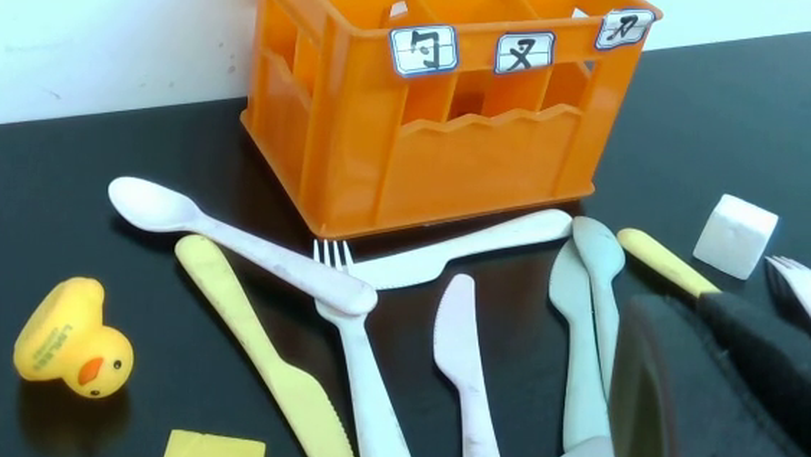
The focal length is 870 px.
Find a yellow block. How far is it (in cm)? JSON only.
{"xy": [195, 453], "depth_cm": 32.3}
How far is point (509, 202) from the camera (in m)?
0.540
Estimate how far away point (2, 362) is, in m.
0.390
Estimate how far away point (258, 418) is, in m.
0.385
